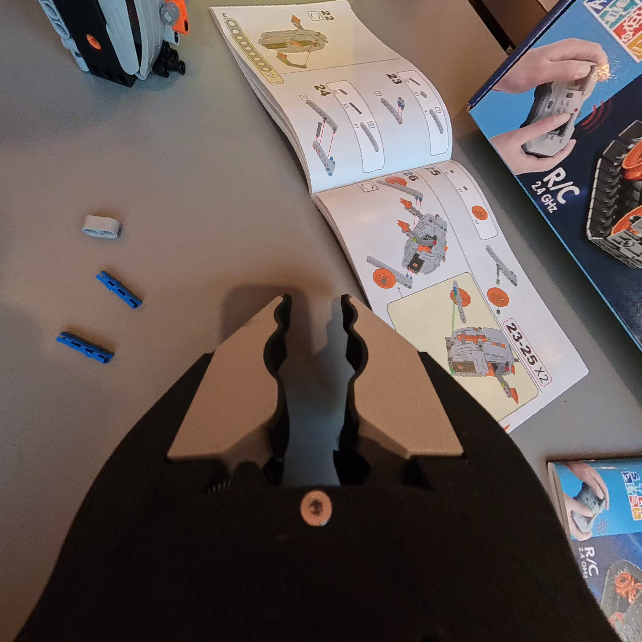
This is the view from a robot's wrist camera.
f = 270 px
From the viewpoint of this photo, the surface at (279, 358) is 4.2 inches away.
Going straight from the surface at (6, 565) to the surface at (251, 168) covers 8.7 inches.
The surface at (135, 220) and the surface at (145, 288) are 1.7 inches apart.
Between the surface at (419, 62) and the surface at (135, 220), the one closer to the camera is the surface at (135, 220).
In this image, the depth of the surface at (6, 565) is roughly 4.0 inches.
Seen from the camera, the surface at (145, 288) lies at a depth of 5.6 inches.
